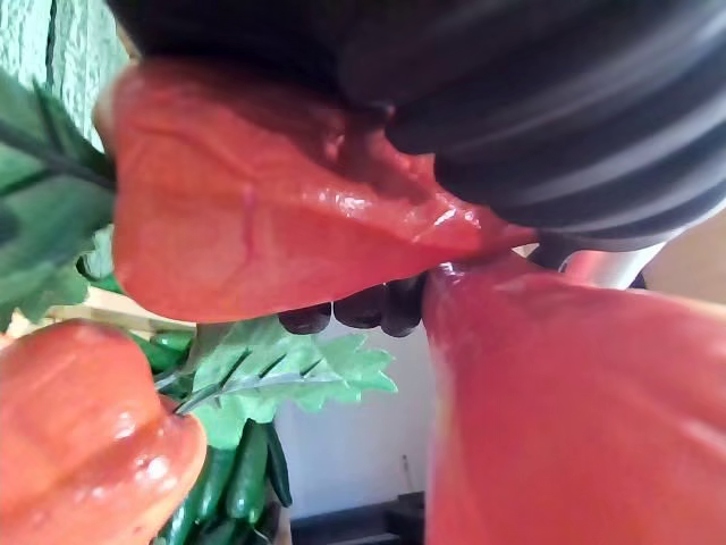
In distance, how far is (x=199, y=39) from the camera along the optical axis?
62 mm

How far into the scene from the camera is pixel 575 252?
0.080 m

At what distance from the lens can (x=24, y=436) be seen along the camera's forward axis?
0.242ft

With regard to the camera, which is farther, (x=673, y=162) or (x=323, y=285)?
(x=323, y=285)

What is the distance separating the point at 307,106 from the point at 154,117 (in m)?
0.028

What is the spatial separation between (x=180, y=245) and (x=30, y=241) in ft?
0.094

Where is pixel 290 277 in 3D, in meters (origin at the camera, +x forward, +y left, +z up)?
(0.079, 0.019, 0.001)

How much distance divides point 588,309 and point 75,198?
102 millimetres

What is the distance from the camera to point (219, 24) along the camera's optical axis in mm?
59

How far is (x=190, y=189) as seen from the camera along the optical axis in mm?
68

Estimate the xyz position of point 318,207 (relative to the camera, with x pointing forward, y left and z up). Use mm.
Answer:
(72, 11, 16)

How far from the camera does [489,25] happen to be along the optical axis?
0.154 ft

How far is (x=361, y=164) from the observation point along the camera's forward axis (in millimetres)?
73

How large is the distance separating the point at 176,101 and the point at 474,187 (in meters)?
0.057

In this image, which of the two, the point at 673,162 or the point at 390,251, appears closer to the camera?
the point at 673,162

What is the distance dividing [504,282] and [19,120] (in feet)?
0.324

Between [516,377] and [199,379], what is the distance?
117 mm

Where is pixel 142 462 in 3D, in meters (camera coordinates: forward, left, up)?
(0.082, 0.055, -0.043)

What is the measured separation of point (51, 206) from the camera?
0.219 feet

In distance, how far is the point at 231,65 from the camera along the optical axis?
0.066 metres
